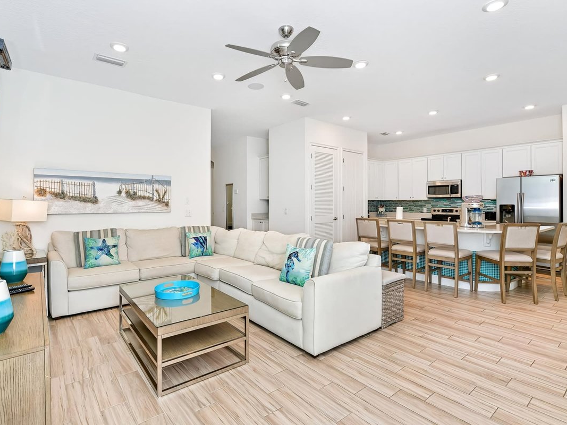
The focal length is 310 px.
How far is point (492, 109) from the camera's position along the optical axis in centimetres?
536

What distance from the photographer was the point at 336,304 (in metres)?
2.61

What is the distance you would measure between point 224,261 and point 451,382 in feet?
8.98

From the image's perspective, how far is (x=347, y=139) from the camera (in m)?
6.49

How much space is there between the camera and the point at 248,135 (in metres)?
7.06

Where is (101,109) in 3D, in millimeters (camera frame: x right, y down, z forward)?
(-2471, -1392, 4095)

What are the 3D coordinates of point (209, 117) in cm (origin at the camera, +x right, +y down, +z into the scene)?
(-125, -158, 516)

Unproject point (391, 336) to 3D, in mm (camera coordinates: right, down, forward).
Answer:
(1001, 1155, 2985)

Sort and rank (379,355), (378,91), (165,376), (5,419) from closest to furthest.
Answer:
(5,419), (165,376), (379,355), (378,91)

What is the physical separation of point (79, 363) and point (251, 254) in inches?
87.2

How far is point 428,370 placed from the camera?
241cm

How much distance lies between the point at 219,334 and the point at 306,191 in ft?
11.9

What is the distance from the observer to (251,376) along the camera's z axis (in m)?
2.25

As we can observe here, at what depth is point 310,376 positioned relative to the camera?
227 centimetres

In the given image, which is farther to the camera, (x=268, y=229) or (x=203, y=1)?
(x=268, y=229)

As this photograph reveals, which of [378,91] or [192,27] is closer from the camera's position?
[192,27]

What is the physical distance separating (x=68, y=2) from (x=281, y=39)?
1752 mm

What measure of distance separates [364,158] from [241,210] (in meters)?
2.98

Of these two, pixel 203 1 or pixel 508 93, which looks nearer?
pixel 203 1

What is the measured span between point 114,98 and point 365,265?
12.9 feet

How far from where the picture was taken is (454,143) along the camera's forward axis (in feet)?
23.1

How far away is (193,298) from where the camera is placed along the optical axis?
2.59 m

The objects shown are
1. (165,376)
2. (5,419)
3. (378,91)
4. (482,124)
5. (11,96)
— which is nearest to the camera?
(5,419)
